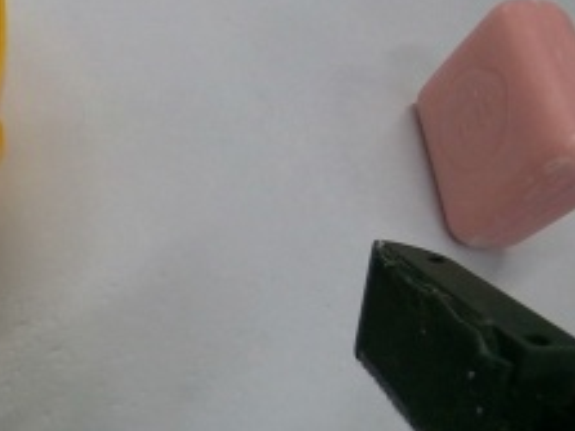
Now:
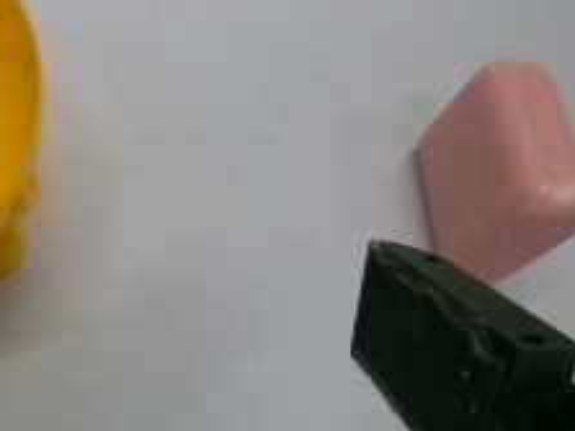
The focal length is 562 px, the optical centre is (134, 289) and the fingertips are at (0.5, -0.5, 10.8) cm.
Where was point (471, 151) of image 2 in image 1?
[485, 101]
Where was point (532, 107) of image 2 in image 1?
[553, 49]
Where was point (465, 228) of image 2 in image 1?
[480, 187]
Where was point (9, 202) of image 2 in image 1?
out of view
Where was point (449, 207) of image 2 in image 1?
[461, 165]
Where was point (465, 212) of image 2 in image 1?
[480, 170]
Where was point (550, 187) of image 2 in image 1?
out of view
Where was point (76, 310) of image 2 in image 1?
[51, 291]
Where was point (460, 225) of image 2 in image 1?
[474, 185]
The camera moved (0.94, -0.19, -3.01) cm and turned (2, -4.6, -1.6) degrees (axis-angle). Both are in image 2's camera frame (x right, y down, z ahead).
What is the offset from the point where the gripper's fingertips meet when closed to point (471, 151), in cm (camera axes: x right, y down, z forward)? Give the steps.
Same point in image 1: (485, 101)
Lens distortion: small
With the camera's turn undone = (485, 101) rotated by (-2, 4.6, 1.6) degrees = (552, 124)
Parallax in x = 552 − 471 = 81 px
Pixels from centre = 552 − 134 = 418 px
Depth = (focal length × move right − pixels from centre × move ahead) / parallax = (562 × 0.94 − 418 × (-3.01)) / 81 = (528.28 − (-1258.18)) / 81 = 1786.46 / 81 = 22.1 cm
Right of the camera ≈ 13.4 cm
Down from the camera ≈ -5.5 cm
From the fingertips = (right, down, depth) − fingertips = (13.4, -5.5, 22.1) − (0.5, -0.5, 10.8) = (12.9, -5.0, 11.3) cm
Between the fingers? no
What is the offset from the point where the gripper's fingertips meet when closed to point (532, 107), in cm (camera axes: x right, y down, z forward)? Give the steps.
Same point in image 1: (553, 49)
Lens distortion: small
With the camera's turn undone = (553, 49) rotated by (-2, 4.6, 1.6) degrees = (628, 70)
Parallax in x = 628 − 532 = 96 px
Pixels from centre = 628 − 134 = 494 px
Depth = (focal length × move right − pixels from centre × move ahead) / parallax = (562 × 0.94 − 494 × (-3.01)) / 96 = (528.28 − (-1486.94)) / 96 = 2015.22 / 96 = 21.0 cm
Right of the camera ≈ 15.1 cm
Down from the camera ≈ -6.9 cm
From the fingertips = (right, down, depth) − fingertips = (15.1, -6.9, 21.0) − (0.5, -0.5, 10.8) = (14.6, -6.4, 10.2) cm
Between the fingers? no
